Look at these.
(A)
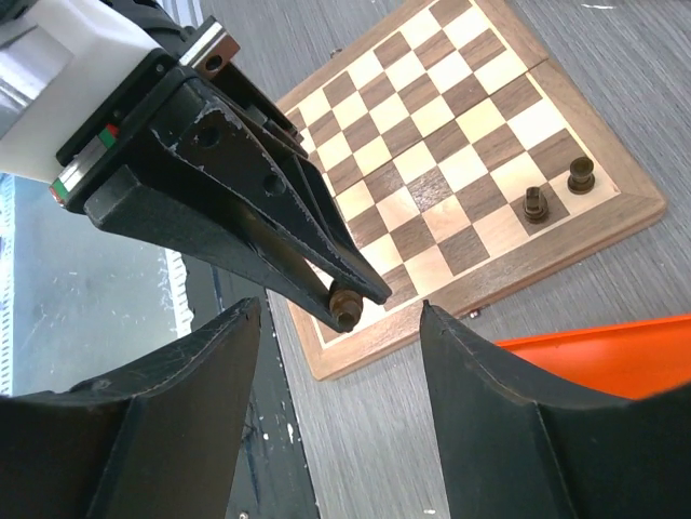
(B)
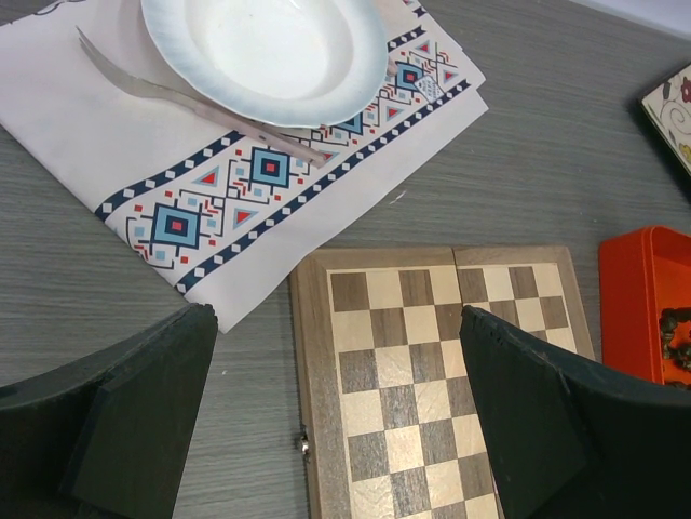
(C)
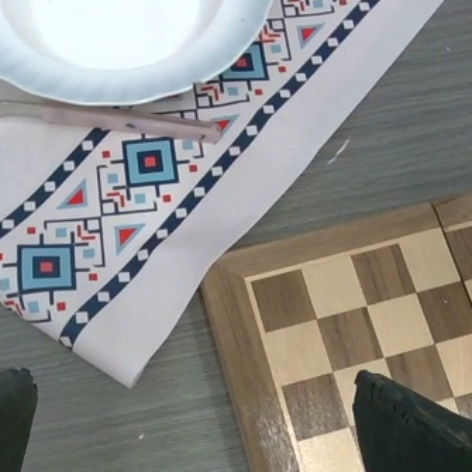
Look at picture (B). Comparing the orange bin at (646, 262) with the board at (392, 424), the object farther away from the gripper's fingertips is the orange bin.
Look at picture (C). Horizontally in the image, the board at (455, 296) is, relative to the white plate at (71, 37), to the right.
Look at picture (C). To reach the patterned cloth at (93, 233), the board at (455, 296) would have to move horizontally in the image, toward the left.
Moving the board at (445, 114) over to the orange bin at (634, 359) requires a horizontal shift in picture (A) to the right.
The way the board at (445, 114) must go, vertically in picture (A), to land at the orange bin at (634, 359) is down.
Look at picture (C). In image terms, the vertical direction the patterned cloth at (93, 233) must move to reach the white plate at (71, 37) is up.
